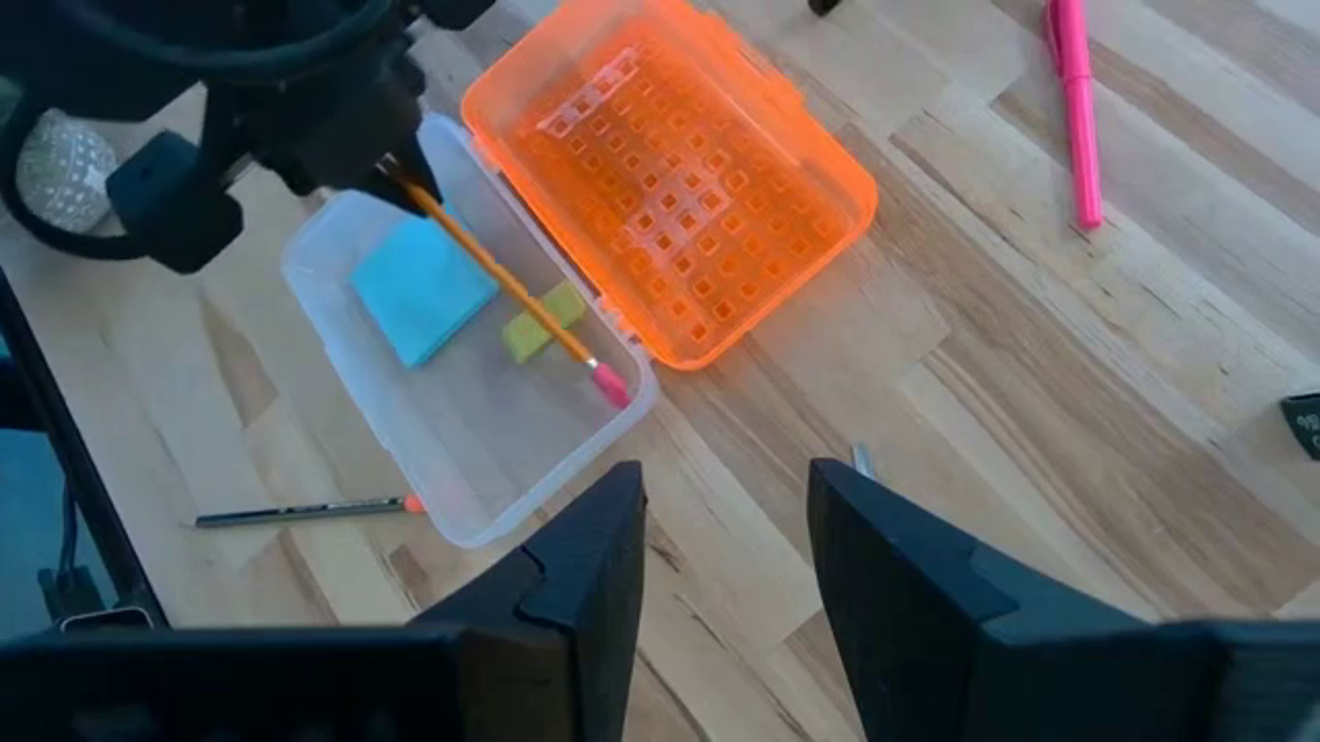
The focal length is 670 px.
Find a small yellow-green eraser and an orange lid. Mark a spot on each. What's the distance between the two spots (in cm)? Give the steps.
Small yellow-green eraser: pixel (535, 332), depth ≈ 37.0 cm
Orange lid: pixel (671, 176), depth ≈ 37.3 cm
Gap in the image plane ≈ 11.5 cm
Depth gap = 37.3 - 37.0 = 0.3 cm
Distance = sqrt(gap in the image plane^2 + depth gap^2) = sqrt(11.5^2 + 0.3^2) = 11.5 cm
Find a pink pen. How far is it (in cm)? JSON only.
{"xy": [1073, 108], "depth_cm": 32.6}
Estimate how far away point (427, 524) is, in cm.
36.4
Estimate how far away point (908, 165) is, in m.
0.346
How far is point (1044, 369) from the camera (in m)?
0.311
